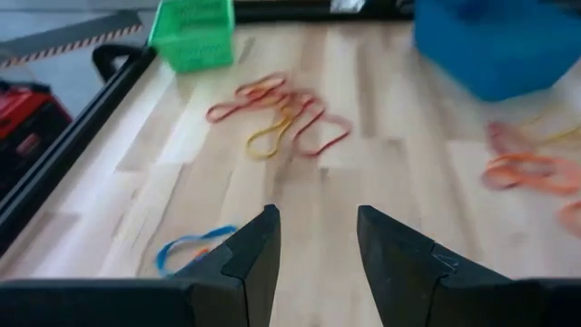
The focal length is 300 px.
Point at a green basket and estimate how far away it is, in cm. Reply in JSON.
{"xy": [191, 36], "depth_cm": 38.5}
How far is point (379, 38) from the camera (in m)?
0.458
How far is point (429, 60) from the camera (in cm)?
41.0
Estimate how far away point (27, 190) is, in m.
0.277
